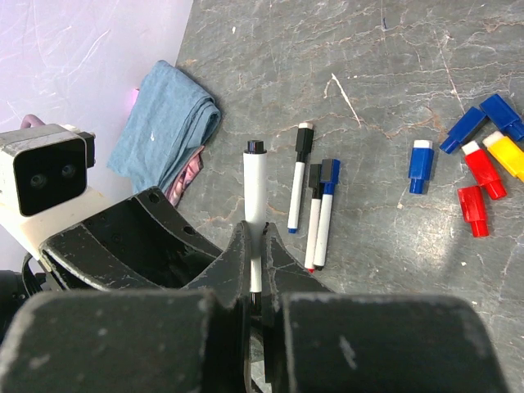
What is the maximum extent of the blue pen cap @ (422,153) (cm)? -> About 4.0cm.
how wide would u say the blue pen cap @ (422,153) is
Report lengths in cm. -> It measures about 1.4cm.
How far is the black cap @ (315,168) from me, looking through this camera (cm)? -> Looks like 30.3cm.
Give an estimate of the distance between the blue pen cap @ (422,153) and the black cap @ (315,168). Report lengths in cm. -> 9.6cm
